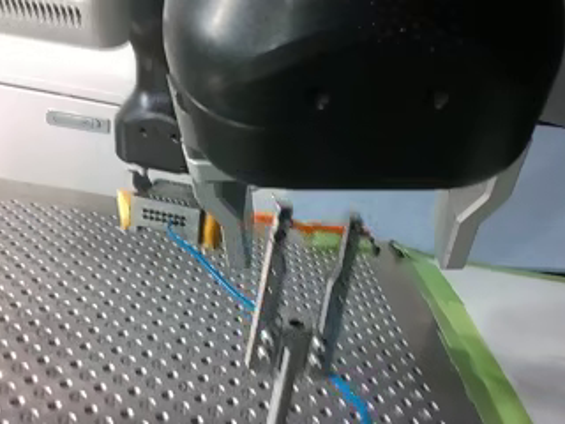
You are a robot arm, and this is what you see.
Of the point at (135, 304) and the point at (535, 159), which sits deeper in the scene?
Answer:
The point at (535, 159).
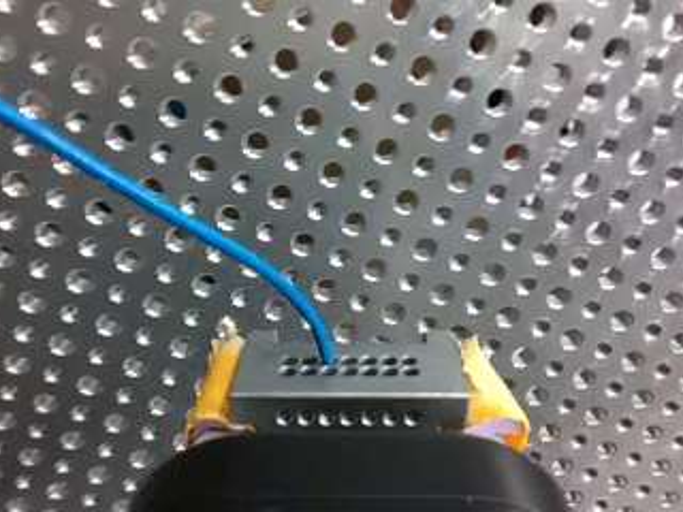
Of the perforated counter at (573, 161) and the grey connector at (351, 402), which sits deeper in the scene?
Answer:
The perforated counter.
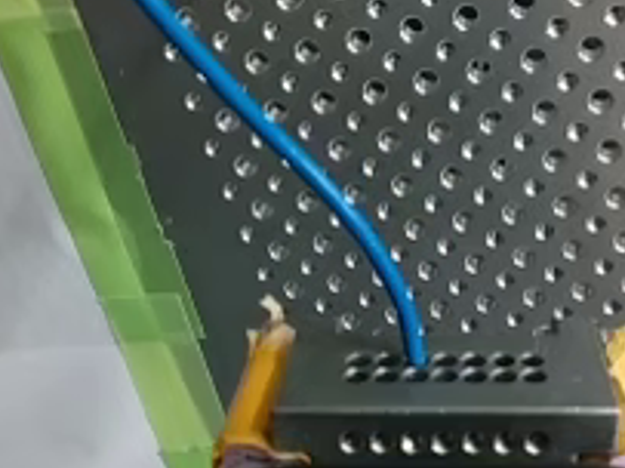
Of the point at (254, 275) and the connector at (447, 401), which sits deeper in the scene?
Answer:
The point at (254, 275).
